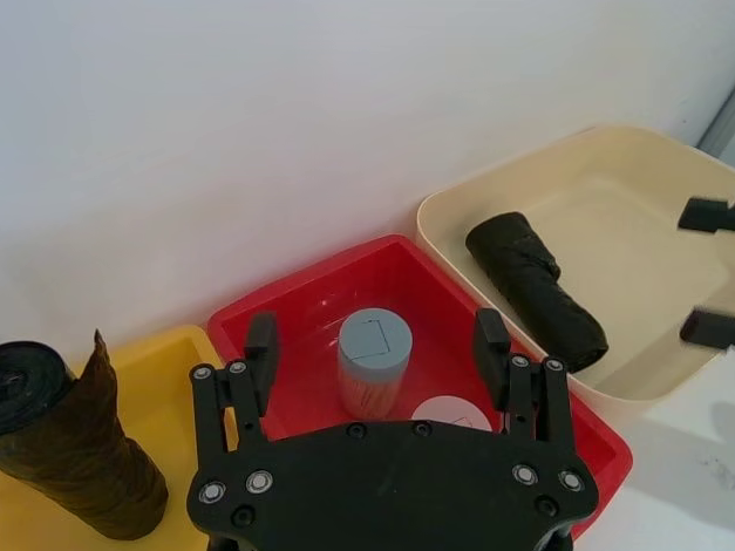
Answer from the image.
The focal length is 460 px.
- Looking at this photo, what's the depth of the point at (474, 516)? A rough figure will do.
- 9 centimeters
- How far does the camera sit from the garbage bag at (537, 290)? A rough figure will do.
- 41 centimeters
